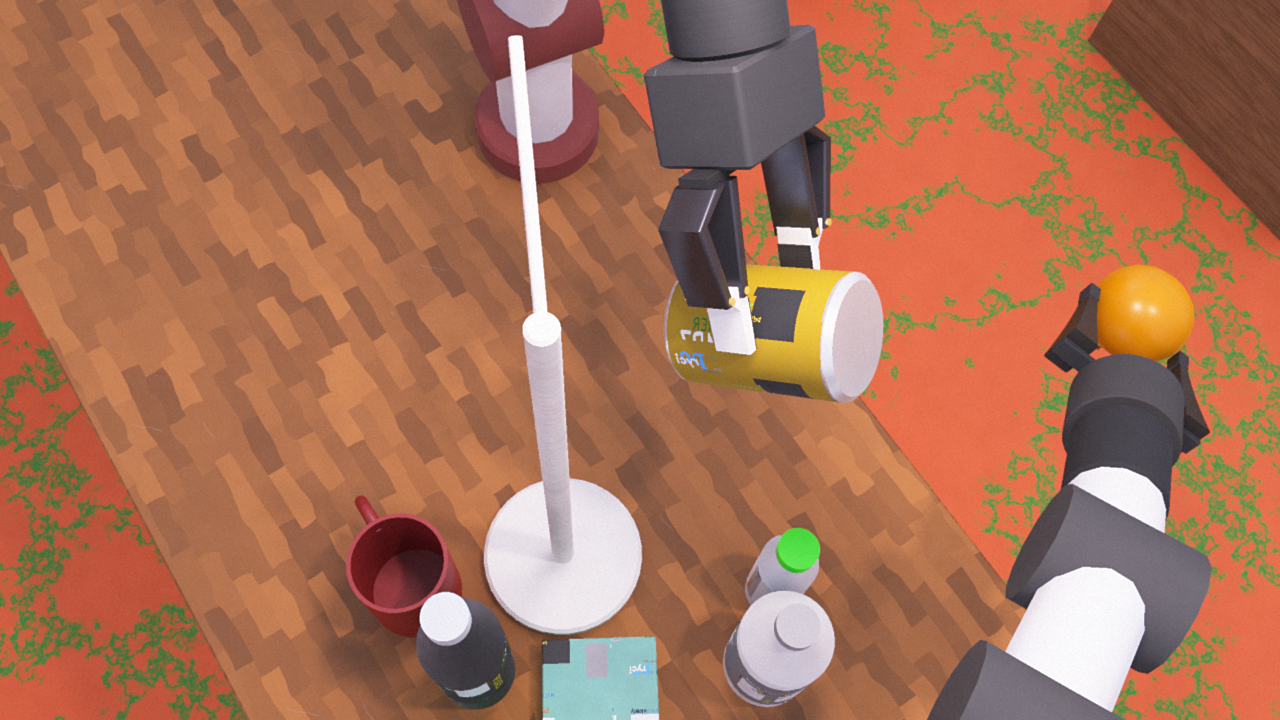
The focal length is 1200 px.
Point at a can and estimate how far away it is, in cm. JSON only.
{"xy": [792, 332], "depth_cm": 65.6}
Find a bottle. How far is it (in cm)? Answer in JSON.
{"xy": [778, 648], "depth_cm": 82.4}
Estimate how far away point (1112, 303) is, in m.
0.95
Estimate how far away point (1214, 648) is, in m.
1.69
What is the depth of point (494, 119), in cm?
111.1
